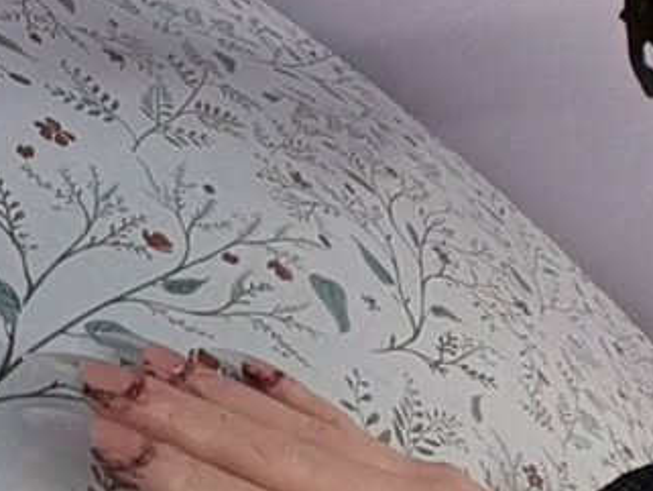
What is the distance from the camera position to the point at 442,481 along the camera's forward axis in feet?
0.57

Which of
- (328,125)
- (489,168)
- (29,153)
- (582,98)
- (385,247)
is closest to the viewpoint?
(29,153)

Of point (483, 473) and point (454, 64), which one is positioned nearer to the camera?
point (483, 473)

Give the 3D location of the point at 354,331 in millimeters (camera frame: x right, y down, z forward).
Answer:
(11, 33, 268)

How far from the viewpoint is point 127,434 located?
0.13 m

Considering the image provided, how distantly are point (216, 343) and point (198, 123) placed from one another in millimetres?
155

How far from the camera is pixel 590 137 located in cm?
70.4

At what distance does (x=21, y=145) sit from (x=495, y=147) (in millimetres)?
597

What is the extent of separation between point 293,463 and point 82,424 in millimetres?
50

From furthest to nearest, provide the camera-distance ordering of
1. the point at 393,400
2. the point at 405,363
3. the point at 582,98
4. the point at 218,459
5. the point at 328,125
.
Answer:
the point at 582,98 > the point at 328,125 > the point at 405,363 > the point at 393,400 > the point at 218,459

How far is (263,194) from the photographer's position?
0.31 metres

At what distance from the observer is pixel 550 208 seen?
0.73 metres

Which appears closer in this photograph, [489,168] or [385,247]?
[385,247]

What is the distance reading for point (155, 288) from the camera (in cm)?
20.6

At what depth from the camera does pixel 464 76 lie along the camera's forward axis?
72.6 centimetres

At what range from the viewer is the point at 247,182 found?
31.1 cm

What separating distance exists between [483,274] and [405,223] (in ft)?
0.21

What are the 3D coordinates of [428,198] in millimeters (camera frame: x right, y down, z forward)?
(72, -33, 488)

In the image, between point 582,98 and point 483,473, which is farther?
point 582,98

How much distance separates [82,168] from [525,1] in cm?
59.2

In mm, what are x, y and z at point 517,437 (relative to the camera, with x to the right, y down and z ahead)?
(87, 82, 293)

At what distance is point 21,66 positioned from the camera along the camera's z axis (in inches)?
10.33

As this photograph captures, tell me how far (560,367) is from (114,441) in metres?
0.34
